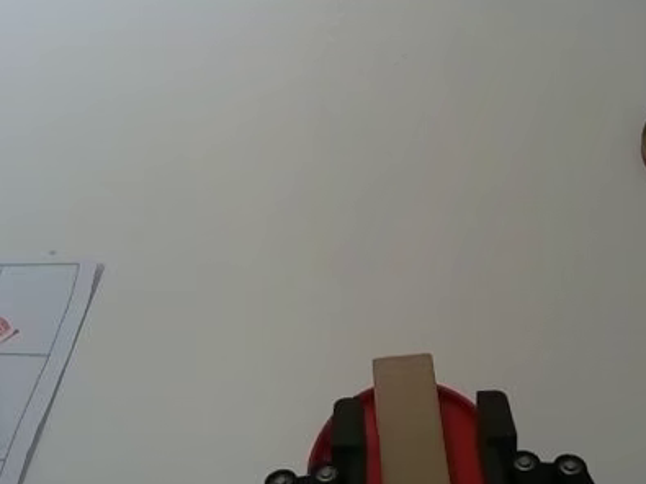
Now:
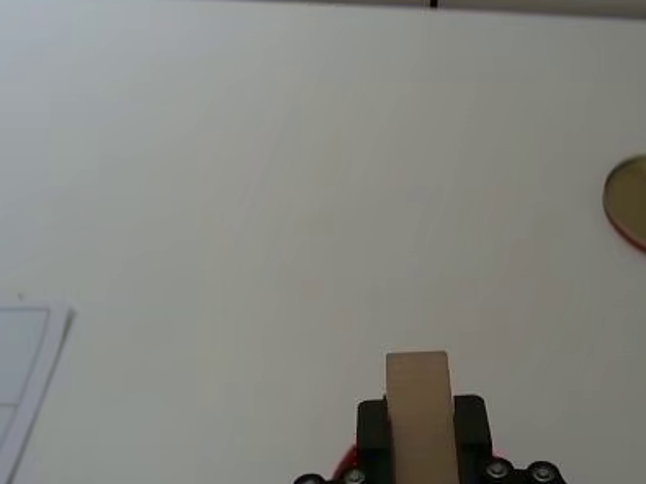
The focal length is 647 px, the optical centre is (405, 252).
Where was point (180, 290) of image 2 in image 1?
[207, 244]
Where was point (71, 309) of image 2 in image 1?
[99, 264]
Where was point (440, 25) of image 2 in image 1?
out of view
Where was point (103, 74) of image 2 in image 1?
[133, 39]
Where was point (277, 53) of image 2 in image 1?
[304, 13]
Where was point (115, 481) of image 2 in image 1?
[141, 429]
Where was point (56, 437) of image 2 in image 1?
[85, 386]
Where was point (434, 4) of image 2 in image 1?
out of view
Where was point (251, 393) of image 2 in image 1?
[276, 344]
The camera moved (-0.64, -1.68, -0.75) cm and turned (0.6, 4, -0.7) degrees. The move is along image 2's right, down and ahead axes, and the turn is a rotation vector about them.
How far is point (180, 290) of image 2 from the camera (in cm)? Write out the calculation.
In image 1: (207, 244)
Lens distortion: small
Without the rotation = (207, 244) rotated by (-0.6, -4, 0.7) degrees = (157, 248)
Shift in y = 248 - 290 = -42 px
Pixels from centre = 248 - 252 = -4 px
Depth = (focal length · move down - pixels from centre · move ahead) / shift = (647 · (-1.68) - (-4) · (-0.75)) / (-42) = (-1086.96 - 3) / (-42) = -1089.96 / (-42) = 26.0 cm
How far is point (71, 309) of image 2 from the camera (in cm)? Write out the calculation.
In image 1: (99, 264)
Lens distortion: small
Without the rotation = (99, 264) rotated by (-0.6, -4, 0.7) degrees = (41, 267)
Shift in y = 267 - 309 = -42 px
Pixels from centre = 267 - 252 = 15 px
Depth = (focal length · move down - pixels from centre · move ahead) / shift = (647 · (-1.68) - 15 · (-0.75)) / (-42) = (-1086.96 - (-11.25)) / (-42) = -1075.71 / (-42) = 25.6 cm
